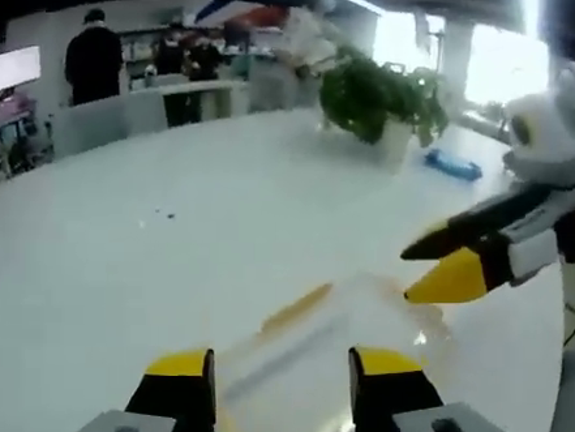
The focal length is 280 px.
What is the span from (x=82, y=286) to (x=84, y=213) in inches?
8.27

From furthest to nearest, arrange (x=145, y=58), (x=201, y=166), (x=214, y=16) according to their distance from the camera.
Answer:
(x=214, y=16) > (x=145, y=58) > (x=201, y=166)

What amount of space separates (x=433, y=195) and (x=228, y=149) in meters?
0.521

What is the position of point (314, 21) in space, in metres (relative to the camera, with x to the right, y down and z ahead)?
(0.153, -1.060, 1.238)

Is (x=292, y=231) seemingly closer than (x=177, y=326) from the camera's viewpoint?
No

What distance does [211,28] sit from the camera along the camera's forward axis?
2.870m

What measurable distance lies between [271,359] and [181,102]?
2909mm

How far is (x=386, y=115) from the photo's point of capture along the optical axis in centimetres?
63.2

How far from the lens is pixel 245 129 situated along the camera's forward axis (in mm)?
918

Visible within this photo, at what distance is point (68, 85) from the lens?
1.216m

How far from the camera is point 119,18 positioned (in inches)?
94.64

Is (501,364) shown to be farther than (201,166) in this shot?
No

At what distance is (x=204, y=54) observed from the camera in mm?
2633

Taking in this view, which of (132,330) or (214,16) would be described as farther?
(214,16)

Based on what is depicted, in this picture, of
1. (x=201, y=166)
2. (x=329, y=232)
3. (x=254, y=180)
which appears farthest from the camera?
(x=201, y=166)

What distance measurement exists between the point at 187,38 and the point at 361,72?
316.3cm

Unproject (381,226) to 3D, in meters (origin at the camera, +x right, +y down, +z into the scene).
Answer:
(0.149, 0.016, 0.424)

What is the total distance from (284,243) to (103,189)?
416 mm

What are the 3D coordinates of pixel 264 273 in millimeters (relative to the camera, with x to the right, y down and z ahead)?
(-28, 67, 321)

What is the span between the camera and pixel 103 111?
0.704 m

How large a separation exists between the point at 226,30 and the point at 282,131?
287.8cm

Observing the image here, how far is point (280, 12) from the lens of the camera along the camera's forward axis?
11.848 feet

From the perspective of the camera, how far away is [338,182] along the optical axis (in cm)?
56.0
